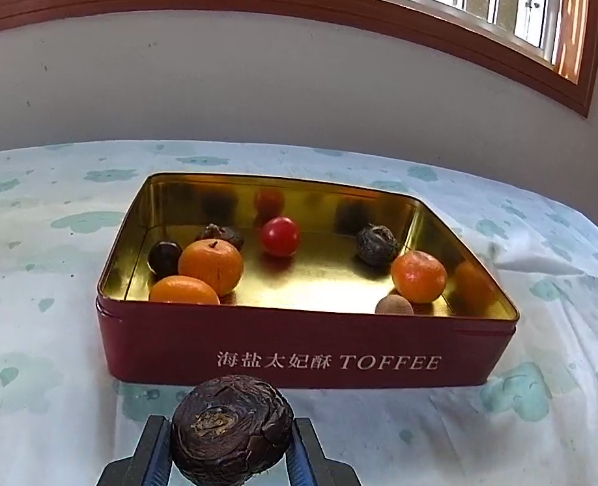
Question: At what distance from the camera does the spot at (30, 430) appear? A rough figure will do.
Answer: 14 cm.

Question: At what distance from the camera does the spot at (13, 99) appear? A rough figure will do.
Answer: 56 cm.

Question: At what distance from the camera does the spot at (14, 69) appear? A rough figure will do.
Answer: 54 cm.

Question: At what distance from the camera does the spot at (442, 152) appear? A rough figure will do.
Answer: 78 cm.

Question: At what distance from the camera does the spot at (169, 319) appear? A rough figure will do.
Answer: 17 cm.

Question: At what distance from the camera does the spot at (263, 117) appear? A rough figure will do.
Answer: 69 cm.

